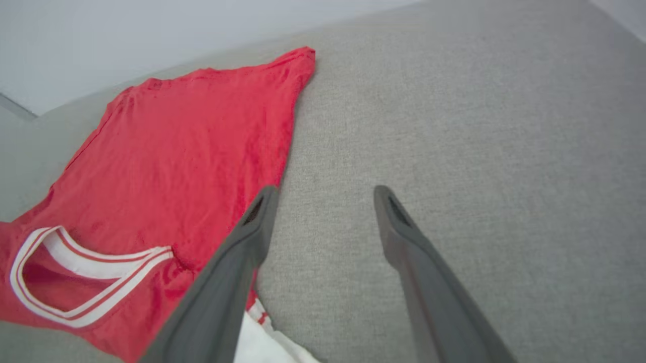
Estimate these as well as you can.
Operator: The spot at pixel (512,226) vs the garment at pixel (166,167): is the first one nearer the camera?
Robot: yes
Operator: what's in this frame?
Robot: A red garment with white striped trim lies on a gray fabric-like surface, with two dark gripper fingers in the foreground.
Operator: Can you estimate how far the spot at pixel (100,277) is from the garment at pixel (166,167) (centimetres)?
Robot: 12.1 centimeters
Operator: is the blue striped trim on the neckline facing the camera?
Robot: No, the trim is white with red stripes.
